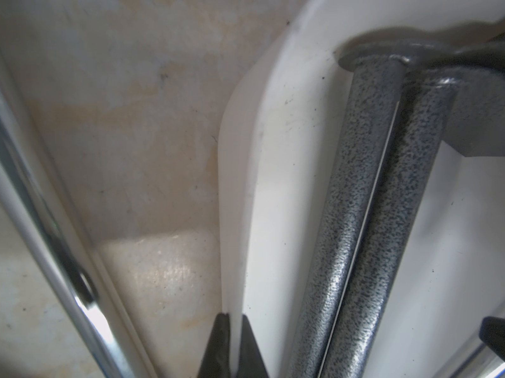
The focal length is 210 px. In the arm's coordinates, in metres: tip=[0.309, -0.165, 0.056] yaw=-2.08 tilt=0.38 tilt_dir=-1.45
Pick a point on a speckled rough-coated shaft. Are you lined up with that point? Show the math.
Speckled rough-coated shaft: pixel (377, 85)
Going straight down, the gripper lands at: (201, 262)
Error right in the image ≈ 0.067 m
Error up in the image ≈ 0.092 m
Image right, in the arm's axes = (cos(yaw), sin(yaw)) = (cos(-2.08), sin(-2.08)) = (-0.487, -0.873)
Image up, in the arm's axes = (-sin(yaw), cos(yaw)) = (0.873, -0.487)
Move = error right × image right + error up × image up = 0.067 × (-0.487, -0.873) + 0.092 × (0.873, -0.487) = (0.048, -0.103) m
New position = tip + move = (0.309, -0.165) + (0.048, -0.103) = (0.357, -0.268) m
Length of the move = √(0.048² + (-0.103)²) = 0.114 m
Lined up (within 0.02 m)? 0.114 ≥ 0.02, so no
